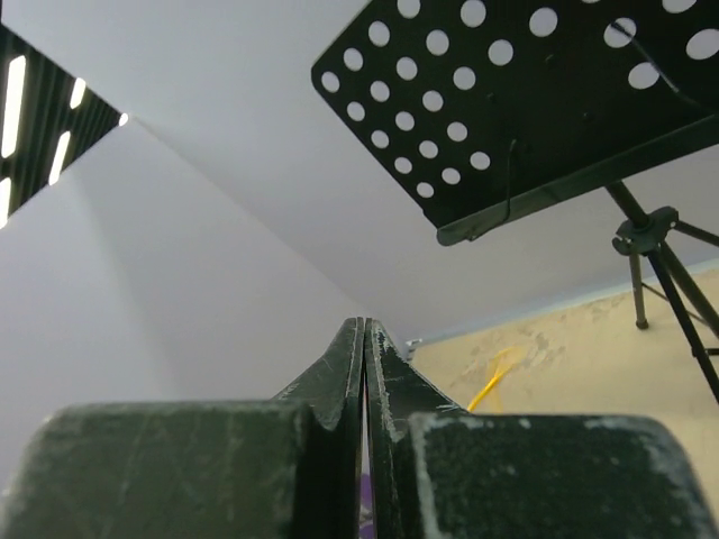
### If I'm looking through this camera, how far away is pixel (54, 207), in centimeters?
about 84.0 cm

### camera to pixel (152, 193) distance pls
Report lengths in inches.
about 38.3 in

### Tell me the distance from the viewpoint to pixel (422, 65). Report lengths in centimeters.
about 44.0 cm

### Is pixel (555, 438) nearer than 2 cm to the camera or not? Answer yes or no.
no

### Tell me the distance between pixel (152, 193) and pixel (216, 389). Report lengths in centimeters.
about 45.1 cm

